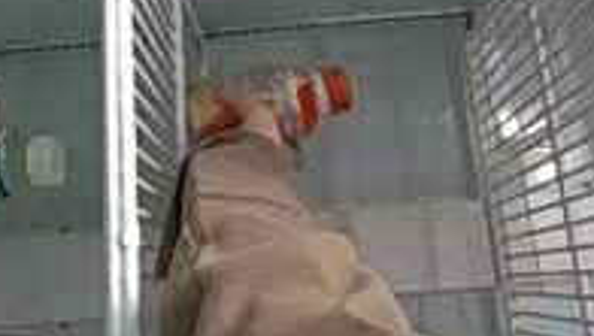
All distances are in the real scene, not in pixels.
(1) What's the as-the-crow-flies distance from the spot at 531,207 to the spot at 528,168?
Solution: ~2.2 inches
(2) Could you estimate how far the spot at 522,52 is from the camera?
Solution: ~21.8 inches
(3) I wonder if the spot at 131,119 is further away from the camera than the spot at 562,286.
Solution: no
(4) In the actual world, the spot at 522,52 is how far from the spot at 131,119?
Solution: ~14.1 inches
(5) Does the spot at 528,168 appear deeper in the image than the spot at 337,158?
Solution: no
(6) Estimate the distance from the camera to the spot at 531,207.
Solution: ~23.3 inches
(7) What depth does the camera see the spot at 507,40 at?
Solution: ~23.8 inches
